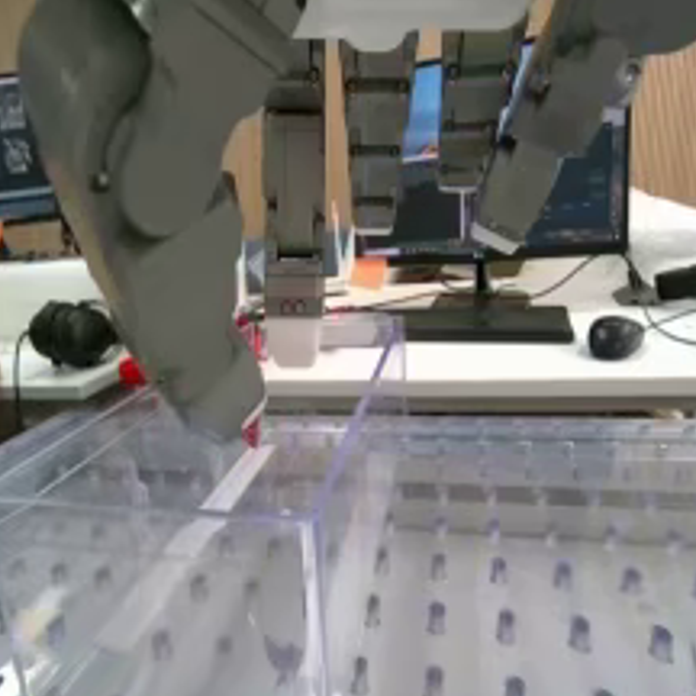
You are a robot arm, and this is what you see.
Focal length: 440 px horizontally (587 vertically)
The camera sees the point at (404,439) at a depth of 27.5 centimetres.
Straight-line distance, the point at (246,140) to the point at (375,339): 273.8 centimetres.
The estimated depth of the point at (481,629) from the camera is 15.5 centimetres.
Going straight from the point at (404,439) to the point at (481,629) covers 12.5 centimetres.
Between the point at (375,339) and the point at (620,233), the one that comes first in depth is the point at (375,339).
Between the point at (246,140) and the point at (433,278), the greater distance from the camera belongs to the point at (246,140).
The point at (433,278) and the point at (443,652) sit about 119.9 centimetres from each other.
